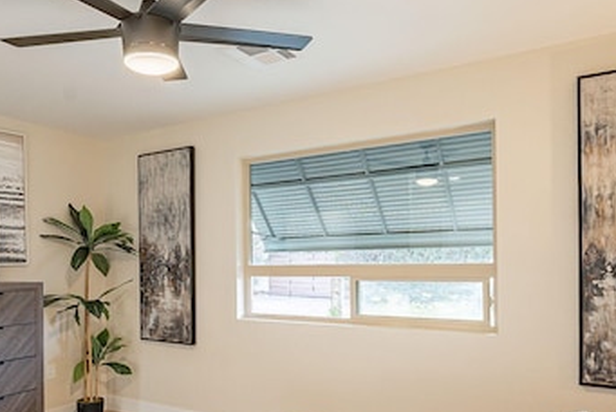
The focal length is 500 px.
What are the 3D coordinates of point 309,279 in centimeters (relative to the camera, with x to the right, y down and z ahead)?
(0, 56, 375)

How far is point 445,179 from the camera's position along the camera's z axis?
332cm

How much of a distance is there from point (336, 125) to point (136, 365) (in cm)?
270

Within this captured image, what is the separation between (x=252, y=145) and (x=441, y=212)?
150cm

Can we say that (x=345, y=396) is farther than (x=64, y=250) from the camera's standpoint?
No

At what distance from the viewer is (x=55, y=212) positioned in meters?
4.24

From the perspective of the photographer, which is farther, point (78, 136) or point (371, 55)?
point (78, 136)

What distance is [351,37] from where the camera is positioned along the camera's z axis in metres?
2.75

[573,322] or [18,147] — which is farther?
[18,147]

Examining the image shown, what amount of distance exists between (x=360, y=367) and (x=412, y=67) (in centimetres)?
194

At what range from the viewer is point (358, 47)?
2.89 meters

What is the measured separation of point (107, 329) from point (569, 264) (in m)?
3.66

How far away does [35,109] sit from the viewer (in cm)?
377

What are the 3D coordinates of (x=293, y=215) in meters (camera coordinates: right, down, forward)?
(-0.12, 0.09, 3.87)

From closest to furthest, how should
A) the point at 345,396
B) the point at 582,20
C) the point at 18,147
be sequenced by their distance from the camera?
the point at 582,20 < the point at 345,396 < the point at 18,147

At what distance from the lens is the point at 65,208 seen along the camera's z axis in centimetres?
433

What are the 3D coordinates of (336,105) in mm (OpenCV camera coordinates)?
(187, -673, 3590)

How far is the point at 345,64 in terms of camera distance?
10.2 ft

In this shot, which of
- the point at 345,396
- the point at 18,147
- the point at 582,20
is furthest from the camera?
the point at 18,147

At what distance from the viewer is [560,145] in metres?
2.87

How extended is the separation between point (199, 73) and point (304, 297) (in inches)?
68.3

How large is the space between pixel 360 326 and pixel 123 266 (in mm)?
2312

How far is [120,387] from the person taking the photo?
171 inches
